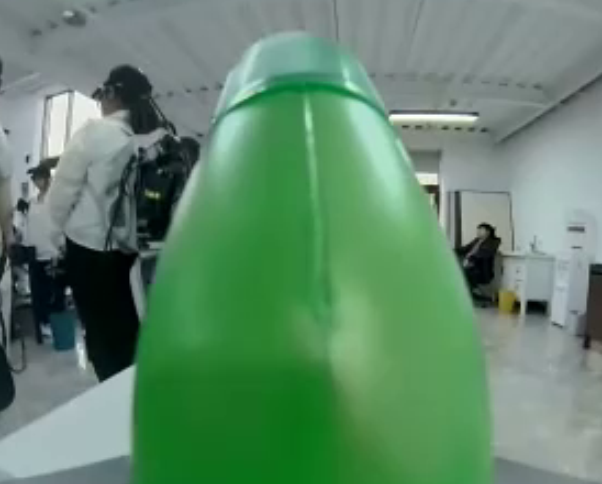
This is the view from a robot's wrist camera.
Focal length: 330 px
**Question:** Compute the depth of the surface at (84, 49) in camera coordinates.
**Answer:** It's roughly 306 cm from the lens.

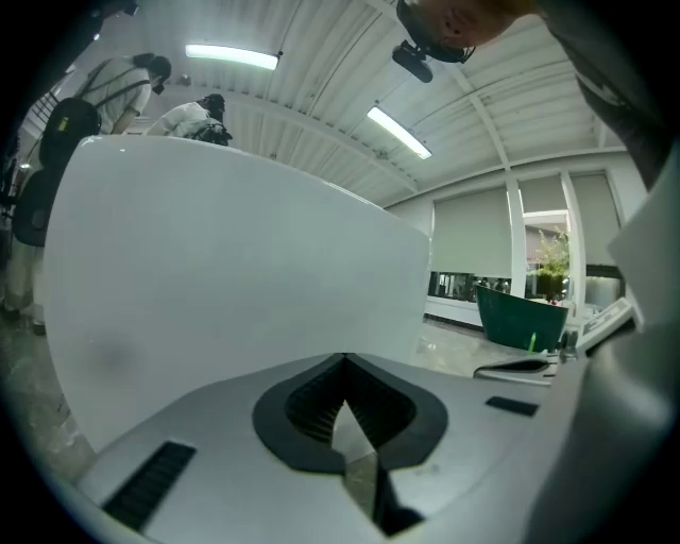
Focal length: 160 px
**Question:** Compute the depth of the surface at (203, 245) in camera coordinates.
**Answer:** It's roughly 15 cm from the lens.

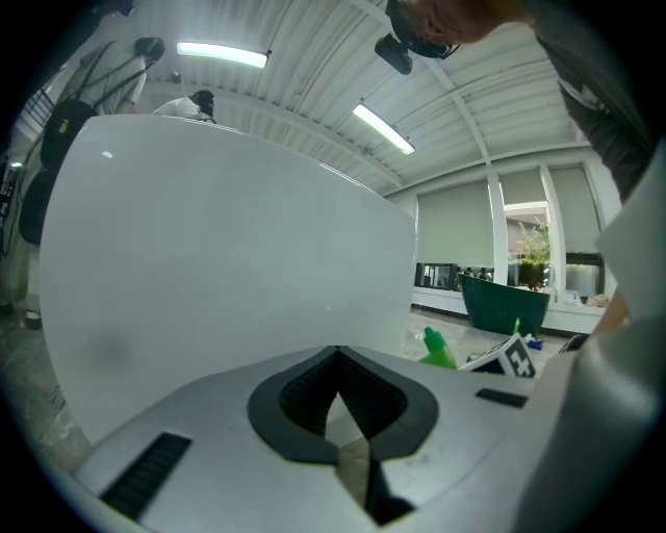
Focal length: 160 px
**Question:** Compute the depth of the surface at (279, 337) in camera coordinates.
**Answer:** It's roughly 21 cm from the lens.

